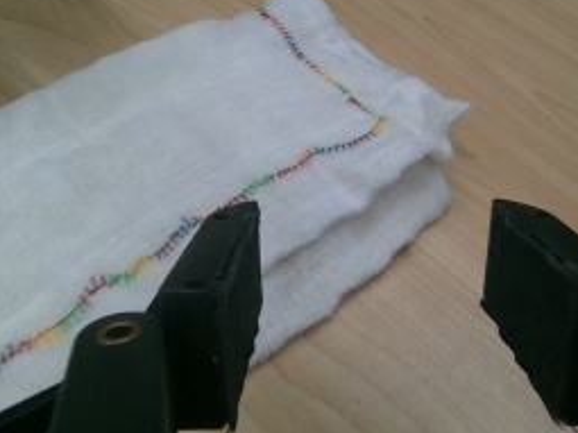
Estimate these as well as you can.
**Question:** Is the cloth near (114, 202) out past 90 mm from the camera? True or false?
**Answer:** True

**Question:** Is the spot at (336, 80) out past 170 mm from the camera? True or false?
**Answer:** True

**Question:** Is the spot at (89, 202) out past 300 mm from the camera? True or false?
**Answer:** False

